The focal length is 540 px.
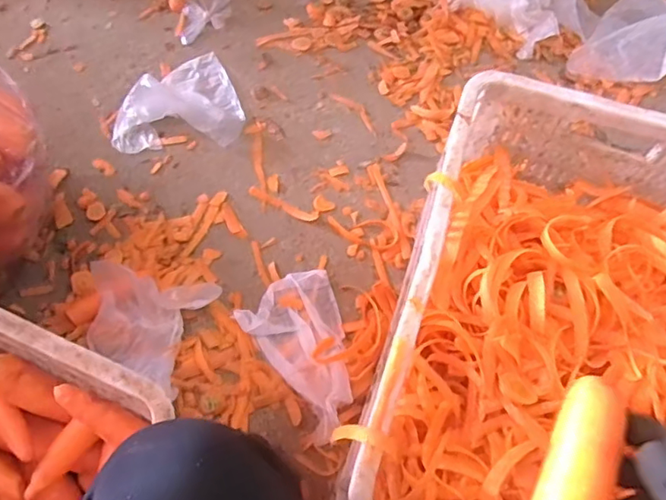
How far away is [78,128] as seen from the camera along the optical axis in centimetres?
90.3

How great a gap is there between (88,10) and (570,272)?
969 mm

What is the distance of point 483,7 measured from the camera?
1.031 metres

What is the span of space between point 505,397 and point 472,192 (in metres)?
0.230

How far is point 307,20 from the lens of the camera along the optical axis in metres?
1.043

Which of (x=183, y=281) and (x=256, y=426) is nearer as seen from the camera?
(x=256, y=426)

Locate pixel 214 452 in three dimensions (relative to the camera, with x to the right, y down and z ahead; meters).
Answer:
(-0.068, 0.115, 0.304)

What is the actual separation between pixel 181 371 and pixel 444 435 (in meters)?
0.359

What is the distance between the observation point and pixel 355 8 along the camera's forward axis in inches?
42.01

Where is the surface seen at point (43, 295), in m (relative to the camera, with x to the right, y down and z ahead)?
(-0.418, 0.066, 0.758)

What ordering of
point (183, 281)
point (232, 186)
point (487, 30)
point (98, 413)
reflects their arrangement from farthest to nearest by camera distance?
point (487, 30) > point (232, 186) > point (183, 281) > point (98, 413)

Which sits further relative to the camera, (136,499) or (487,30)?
(487,30)

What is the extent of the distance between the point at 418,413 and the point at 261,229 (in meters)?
0.402

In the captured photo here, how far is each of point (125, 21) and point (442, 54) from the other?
599 millimetres

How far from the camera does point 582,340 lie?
1.835ft

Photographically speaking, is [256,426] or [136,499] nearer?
[136,499]

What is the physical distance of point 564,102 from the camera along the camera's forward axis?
0.638 metres

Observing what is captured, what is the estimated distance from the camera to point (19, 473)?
565 millimetres

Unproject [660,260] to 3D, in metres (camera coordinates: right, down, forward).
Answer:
(0.368, 0.012, 0.634)

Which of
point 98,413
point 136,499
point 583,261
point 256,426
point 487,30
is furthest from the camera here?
point 487,30

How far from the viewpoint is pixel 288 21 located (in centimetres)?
104.1

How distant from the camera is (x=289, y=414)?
714 mm

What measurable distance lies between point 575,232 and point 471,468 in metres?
0.283
